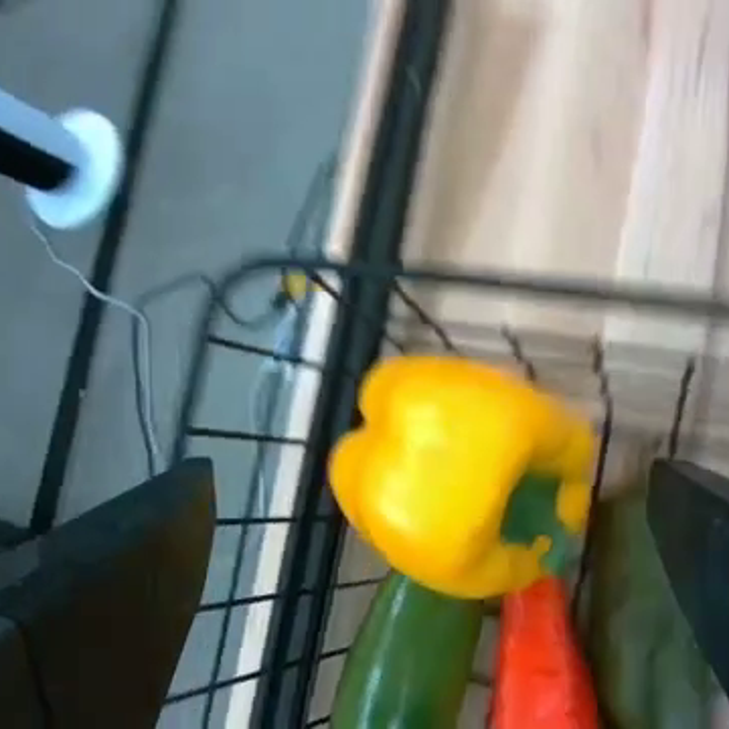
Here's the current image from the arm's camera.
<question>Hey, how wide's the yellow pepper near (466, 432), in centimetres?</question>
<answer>8.1 cm</answer>
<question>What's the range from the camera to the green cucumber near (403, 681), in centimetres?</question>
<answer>24.6 cm</answer>
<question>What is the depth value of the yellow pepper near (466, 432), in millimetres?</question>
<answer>195 mm</answer>
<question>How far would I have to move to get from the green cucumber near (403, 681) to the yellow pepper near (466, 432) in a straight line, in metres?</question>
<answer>0.112 m</answer>
